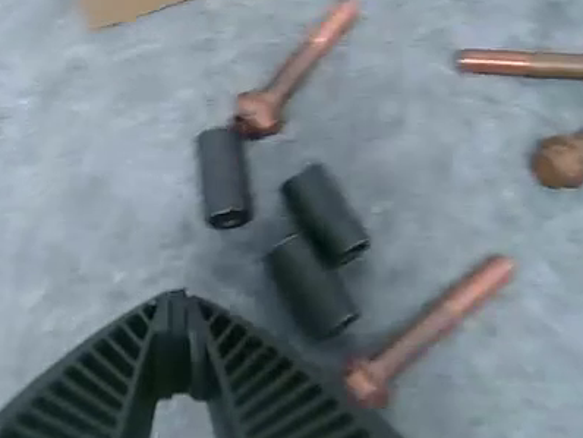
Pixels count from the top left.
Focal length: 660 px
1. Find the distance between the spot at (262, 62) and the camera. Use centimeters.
Approximately 21.1 centimeters.
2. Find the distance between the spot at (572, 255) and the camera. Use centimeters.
Approximately 22.4 centimeters.
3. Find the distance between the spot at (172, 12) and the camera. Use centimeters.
Approximately 20.9 centimeters.
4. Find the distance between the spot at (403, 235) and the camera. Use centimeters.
Approximately 21.3 centimeters.
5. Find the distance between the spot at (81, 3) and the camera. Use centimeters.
Approximately 19.9 centimeters.
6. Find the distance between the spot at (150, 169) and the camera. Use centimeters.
Approximately 19.8 centimeters.
